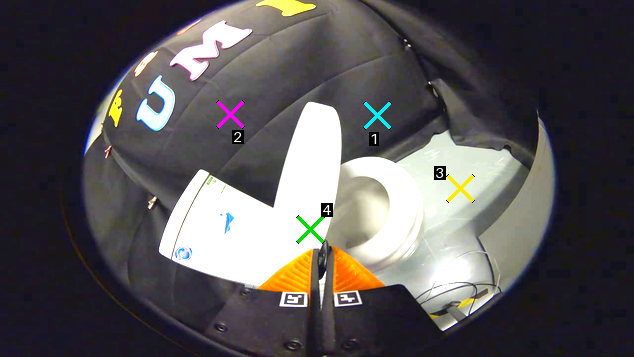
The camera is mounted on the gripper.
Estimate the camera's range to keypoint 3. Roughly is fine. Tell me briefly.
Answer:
The depth is 20 in.
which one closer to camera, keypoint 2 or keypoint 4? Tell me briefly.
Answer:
I'd say keypoint 4.
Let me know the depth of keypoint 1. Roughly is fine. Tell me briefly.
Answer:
Roughly 26 in from the viewpoint.
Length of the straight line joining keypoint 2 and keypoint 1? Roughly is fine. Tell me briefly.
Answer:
Straight line: 26 in.
